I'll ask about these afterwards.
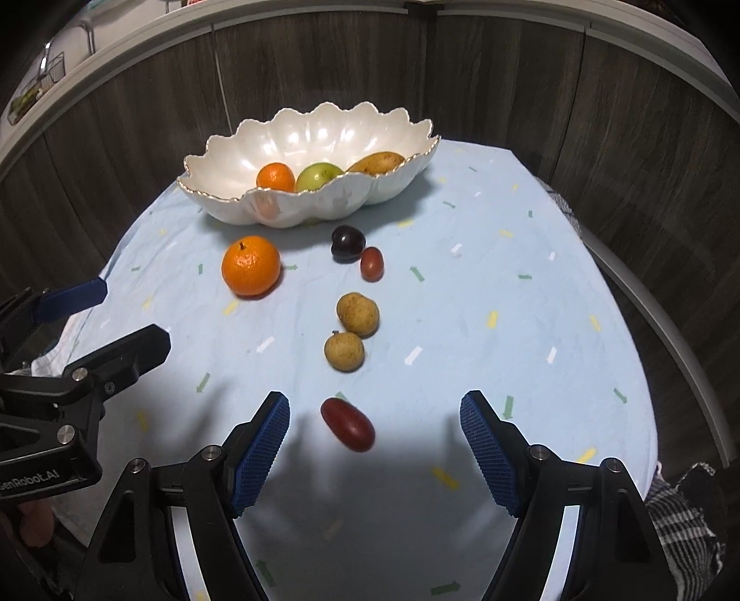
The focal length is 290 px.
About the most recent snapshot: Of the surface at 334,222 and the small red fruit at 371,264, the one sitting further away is the surface at 334,222.
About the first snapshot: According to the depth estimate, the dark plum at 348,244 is 0.21m from the camera.
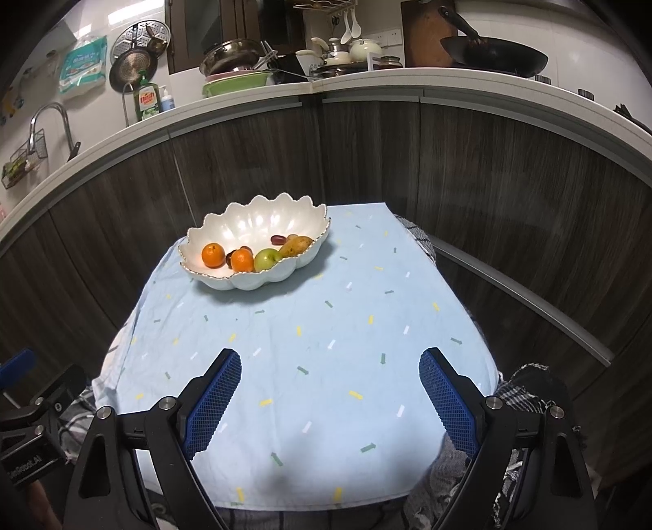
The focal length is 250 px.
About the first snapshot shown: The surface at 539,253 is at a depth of 0.22m.
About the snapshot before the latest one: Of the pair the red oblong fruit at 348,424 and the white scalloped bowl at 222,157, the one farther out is the white scalloped bowl.
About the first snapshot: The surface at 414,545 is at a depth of 0.10m.
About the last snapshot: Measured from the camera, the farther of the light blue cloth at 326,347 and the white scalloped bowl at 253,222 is the white scalloped bowl.
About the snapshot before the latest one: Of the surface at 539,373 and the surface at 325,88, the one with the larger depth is the surface at 325,88.
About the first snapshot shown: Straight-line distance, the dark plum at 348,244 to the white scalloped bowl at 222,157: 0.24m.
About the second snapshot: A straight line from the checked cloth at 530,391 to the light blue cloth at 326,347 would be 0.24m long.
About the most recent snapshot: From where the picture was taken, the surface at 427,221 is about 0.54m away.
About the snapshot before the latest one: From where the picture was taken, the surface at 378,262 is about 0.20m away.
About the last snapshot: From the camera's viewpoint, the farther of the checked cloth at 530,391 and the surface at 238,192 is the surface at 238,192.
